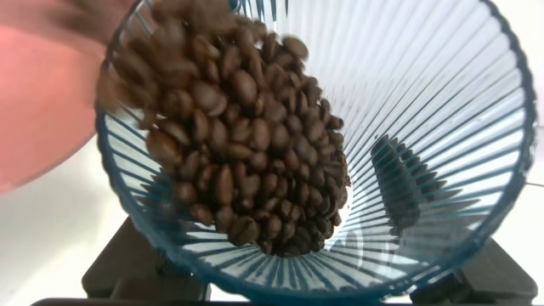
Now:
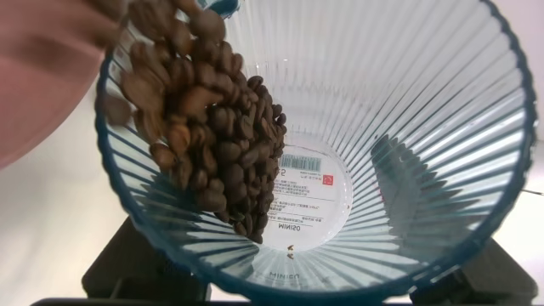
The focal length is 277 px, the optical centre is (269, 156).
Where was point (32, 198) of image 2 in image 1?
[75, 210]
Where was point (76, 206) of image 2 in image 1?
[114, 218]
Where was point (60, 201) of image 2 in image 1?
[100, 213]
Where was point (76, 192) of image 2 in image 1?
[114, 206]
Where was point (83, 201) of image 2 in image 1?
[120, 214]
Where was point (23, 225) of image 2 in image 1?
[68, 235]
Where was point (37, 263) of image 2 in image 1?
[81, 270]
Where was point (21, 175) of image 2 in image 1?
[66, 190]
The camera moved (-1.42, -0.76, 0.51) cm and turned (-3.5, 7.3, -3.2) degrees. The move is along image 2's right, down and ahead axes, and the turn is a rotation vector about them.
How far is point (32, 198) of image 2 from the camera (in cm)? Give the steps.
Match in image 1: (75, 210)
Lens distortion: small
Corrected for the turn = (75, 210) rotated by (3.5, -7.3, 3.2) degrees = (17, 184)
Disparity in x = 17 - 32 = -15 px
Pixels from centre = 17 - 269 = -252 px
Depth = (focal length · move right - pixels from centre · move ahead) / disparity = (277 · (-1.42) - (-252) · 0.51) / (-15) = (-393.34 - (-128.52)) / (-15) = -264.82 / (-15) = 17.7 cm
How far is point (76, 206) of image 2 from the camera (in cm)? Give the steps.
Match in image 1: (114, 218)
Lens distortion: small
Corrected for the turn = (114, 218) rotated by (3.5, -7.3, 3.2) degrees = (63, 195)
Disparity in x = 63 - 76 = -13 px
Pixels from centre = 63 - 269 = -206 px
Depth = (focal length · move right - pixels from centre · move ahead) / disparity = (277 · (-1.42) - (-206) · 0.51) / (-13) = (-393.34 - (-105.06)) / (-13) = -288.28 / (-13) = 22.2 cm
